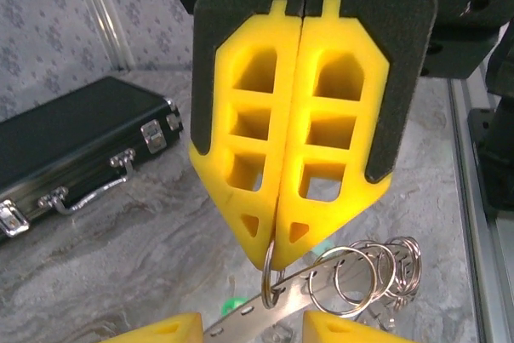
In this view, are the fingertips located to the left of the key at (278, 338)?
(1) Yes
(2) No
1
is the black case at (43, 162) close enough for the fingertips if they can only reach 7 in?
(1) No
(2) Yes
1
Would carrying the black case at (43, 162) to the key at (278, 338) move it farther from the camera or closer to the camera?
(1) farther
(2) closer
2
